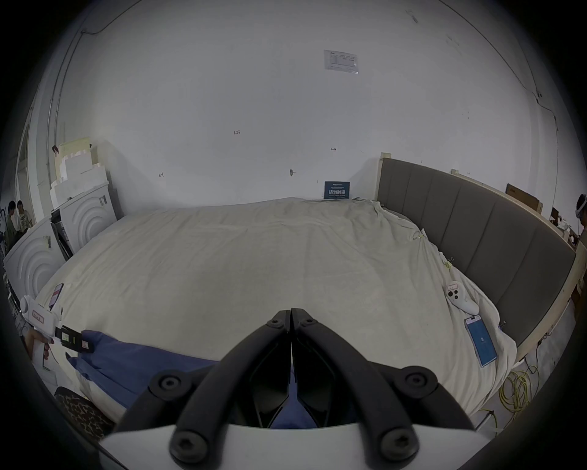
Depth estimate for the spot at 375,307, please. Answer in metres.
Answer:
0.366
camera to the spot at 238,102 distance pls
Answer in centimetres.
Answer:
83.2
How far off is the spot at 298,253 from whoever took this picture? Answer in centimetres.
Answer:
56.7
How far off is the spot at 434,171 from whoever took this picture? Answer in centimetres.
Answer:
52.3
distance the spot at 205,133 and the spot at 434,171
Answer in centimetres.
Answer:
127.4
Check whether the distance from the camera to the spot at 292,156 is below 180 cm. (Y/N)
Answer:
Y
